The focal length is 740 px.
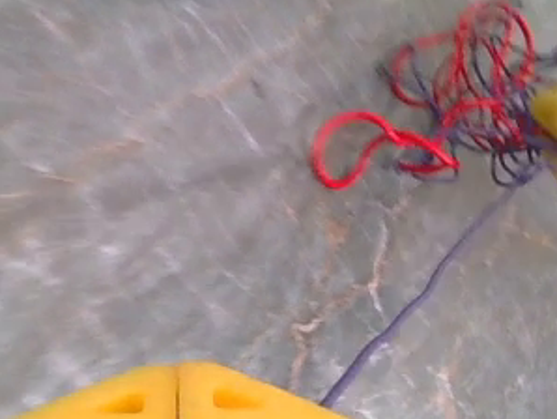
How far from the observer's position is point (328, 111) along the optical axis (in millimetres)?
311

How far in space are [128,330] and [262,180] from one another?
8.2 centimetres

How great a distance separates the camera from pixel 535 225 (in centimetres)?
41.2

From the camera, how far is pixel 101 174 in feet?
0.724

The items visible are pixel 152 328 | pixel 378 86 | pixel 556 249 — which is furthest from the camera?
pixel 556 249

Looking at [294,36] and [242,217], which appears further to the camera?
[294,36]

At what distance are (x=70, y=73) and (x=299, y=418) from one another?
0.553ft

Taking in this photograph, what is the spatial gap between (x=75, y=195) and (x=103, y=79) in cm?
4.2

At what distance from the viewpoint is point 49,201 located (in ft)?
0.674

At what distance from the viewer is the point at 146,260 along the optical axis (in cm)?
22.5

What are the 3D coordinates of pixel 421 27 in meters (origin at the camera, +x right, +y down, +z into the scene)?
(0.074, -0.095, 0.388)

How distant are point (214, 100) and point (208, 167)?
0.027m

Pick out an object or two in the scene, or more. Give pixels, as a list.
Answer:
- taut purple strand (428, 287)

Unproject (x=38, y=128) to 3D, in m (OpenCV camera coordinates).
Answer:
(-0.070, -0.024, 0.208)

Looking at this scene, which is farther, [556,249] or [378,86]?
[556,249]

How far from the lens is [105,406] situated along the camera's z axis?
0.080m

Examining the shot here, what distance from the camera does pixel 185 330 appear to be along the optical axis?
0.229m

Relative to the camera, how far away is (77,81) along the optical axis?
22.2 centimetres
